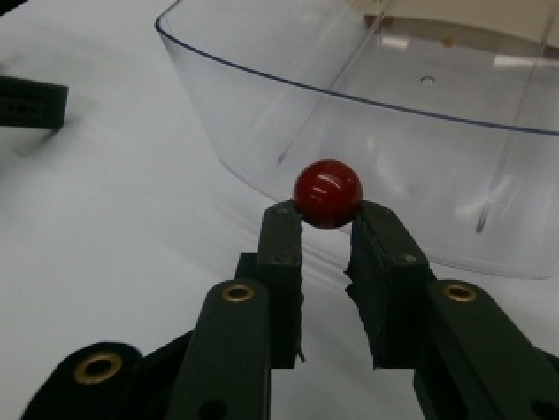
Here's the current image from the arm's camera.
Locate a red ball and estimate the distance from the camera (m). (Use "none" if it's out of view.)
Answer:
328,194, 0.09 m
